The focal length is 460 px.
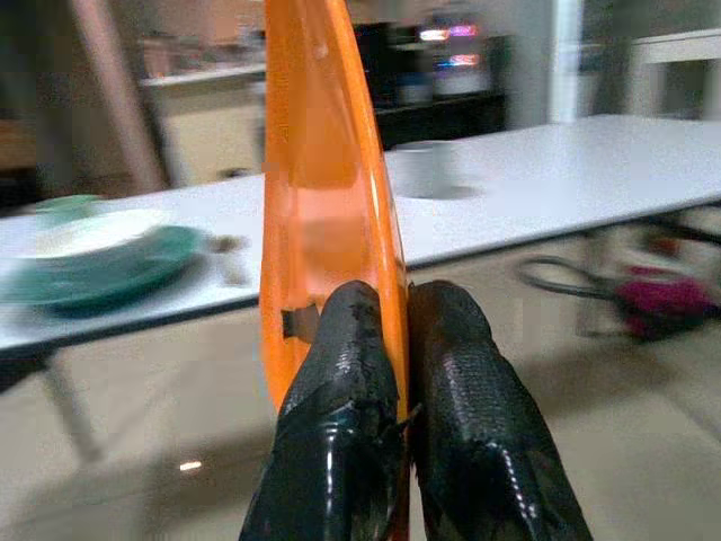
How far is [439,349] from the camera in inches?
2.74

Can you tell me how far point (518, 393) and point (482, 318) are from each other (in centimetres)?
1.8

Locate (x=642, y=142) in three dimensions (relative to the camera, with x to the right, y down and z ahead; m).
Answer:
(0.557, -0.246, 0.886)

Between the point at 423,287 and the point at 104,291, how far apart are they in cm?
50.0

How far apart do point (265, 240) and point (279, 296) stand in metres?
0.03

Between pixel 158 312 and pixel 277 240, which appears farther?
pixel 158 312

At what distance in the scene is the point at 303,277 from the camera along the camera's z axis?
0.20 metres

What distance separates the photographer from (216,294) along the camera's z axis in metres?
0.49

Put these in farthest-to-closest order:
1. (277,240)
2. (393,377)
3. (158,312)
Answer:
1. (158,312)
2. (277,240)
3. (393,377)

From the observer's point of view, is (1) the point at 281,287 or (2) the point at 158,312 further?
(2) the point at 158,312

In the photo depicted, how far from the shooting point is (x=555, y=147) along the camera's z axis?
91.7 cm

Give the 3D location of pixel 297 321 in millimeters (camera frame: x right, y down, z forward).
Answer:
(-27, 24, 209)

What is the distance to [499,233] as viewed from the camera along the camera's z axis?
541 millimetres

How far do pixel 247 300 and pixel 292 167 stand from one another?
314 mm

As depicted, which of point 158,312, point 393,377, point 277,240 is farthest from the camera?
point 158,312

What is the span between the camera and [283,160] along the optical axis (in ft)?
0.63

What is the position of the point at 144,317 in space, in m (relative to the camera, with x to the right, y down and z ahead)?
(-0.221, 0.051, 0.474)

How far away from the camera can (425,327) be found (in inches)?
3.01

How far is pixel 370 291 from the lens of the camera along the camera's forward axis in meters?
0.08

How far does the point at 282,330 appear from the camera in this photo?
221mm

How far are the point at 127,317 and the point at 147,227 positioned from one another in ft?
0.44

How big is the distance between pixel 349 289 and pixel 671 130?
1094 millimetres
